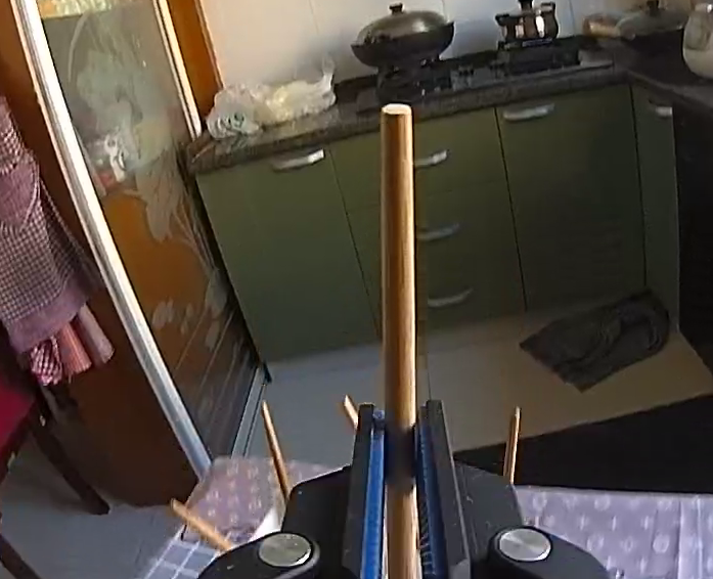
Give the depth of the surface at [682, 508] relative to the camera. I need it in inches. about 16.9in
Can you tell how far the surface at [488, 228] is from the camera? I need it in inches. about 71.1in
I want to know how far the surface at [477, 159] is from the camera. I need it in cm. about 170.8cm
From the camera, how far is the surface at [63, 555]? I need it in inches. about 60.2in
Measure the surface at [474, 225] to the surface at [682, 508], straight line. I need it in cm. about 142.3cm
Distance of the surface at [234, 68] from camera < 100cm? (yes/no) no
